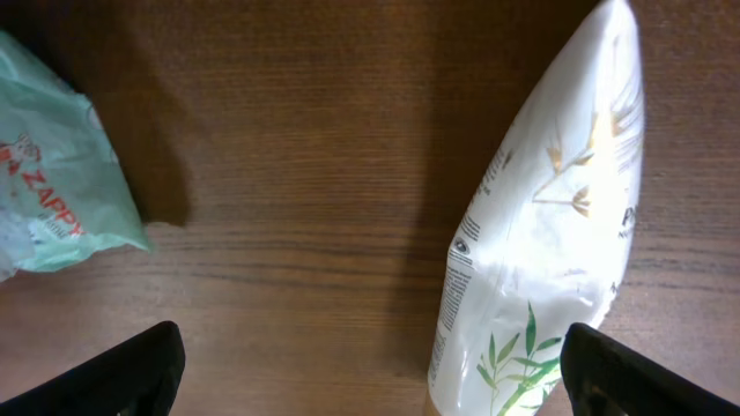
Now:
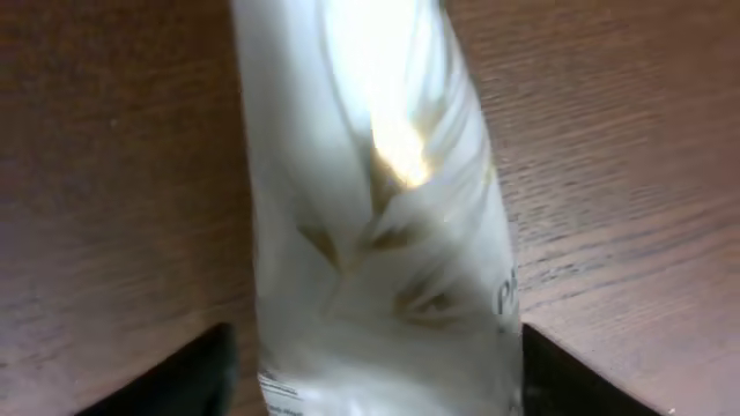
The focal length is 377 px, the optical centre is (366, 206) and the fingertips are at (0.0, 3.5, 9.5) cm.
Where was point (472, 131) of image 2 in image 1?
[637, 125]
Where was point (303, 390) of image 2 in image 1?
[485, 248]
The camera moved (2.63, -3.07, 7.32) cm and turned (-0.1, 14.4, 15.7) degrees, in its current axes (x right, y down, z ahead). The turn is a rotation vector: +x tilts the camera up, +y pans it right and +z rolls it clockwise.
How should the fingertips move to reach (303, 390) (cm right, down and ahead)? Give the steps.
Same point in image 1: (485, 248)
Lens distortion: small
Corrected for the turn = (485, 248) rotated by (0.1, -14.4, -15.7) degrees = (394, 226)
Parallax in y = 226 - 390 = -164 px
Pixels from centre = 226 - 206 = 20 px
Depth = (focal length * move down - pixels from centre * move ahead) / parallax = (377 * (-3.07) - 20 * 7.32) / (-164) = (-1157.39 - 146.4) / (-164) = -1303.79 / (-164) = 7.9 cm
Right of the camera = (x - centre x) * depth / focal length = (303 - 366) * 7.9 / 377 = -1.3 cm
Down from the camera = (y - centre y) * depth / focal length = (390 - 206) * 7.9 / 377 = 3.9 cm
From the fingertips = (right, down, depth) - fingertips = (-1.3, 3.9, 7.9) - (0.0, 3.5, 9.5) = (-1.3, 0.4, -1.6) cm
Between the fingers? yes
